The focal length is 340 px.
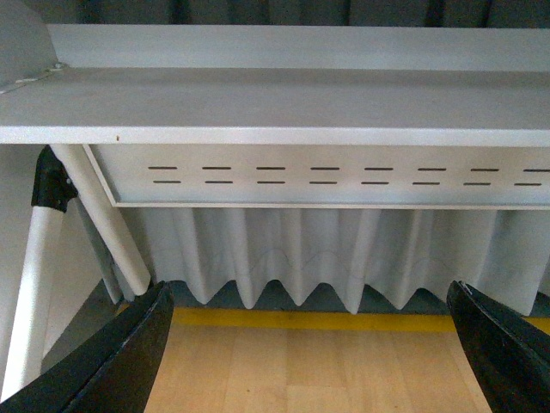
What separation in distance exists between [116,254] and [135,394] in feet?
1.997

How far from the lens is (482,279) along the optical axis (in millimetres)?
655

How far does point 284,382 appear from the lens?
683 mm

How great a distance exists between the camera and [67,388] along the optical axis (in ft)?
0.201

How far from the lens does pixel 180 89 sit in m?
0.463

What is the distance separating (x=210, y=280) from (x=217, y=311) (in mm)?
78

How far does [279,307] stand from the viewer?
851 millimetres

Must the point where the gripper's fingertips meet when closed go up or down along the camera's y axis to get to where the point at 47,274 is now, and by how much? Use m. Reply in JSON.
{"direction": "down", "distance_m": 0.066}

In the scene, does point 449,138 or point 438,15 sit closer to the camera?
point 449,138

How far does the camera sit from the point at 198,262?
754mm

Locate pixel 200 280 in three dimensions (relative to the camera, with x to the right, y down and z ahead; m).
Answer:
(-0.168, 0.156, 0.779)

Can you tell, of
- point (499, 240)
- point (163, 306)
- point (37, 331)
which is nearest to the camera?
point (163, 306)

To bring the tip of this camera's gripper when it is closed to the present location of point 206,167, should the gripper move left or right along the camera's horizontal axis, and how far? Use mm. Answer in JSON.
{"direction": "left", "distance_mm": 118}

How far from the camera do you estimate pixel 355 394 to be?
25.92 inches

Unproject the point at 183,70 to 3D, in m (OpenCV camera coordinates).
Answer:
(-0.143, -0.220, 0.535)

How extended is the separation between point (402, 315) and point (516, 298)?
25.0cm

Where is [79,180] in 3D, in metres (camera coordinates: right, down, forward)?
(-0.297, -0.047, 0.518)

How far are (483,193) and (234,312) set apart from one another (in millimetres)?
582

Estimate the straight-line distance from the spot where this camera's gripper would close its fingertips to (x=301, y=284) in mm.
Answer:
689

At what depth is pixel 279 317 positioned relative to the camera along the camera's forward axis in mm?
811

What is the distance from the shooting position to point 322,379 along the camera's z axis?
689mm

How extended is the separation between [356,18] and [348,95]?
0.477 ft

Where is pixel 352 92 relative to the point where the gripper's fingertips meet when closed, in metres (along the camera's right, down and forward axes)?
(0.097, -0.182, 0.361)

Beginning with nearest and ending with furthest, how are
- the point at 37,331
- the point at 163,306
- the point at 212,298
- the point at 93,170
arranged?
the point at 163,306 < the point at 37,331 < the point at 93,170 < the point at 212,298

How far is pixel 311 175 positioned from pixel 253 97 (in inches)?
6.84

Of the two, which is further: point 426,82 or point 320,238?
point 320,238

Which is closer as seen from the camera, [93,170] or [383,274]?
[93,170]
